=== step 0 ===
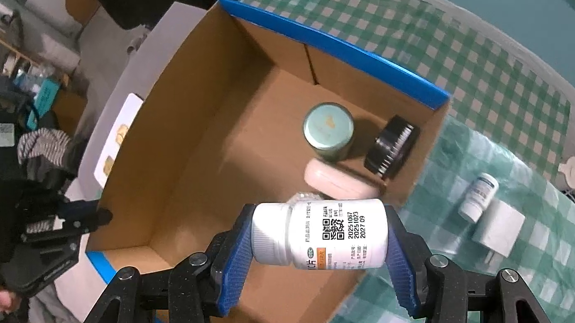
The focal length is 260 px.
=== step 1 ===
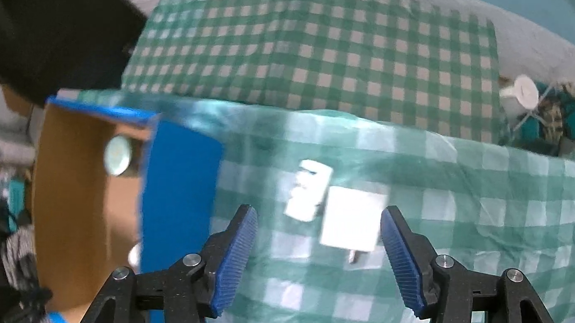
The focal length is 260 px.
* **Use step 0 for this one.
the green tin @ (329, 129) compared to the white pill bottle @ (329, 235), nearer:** the white pill bottle
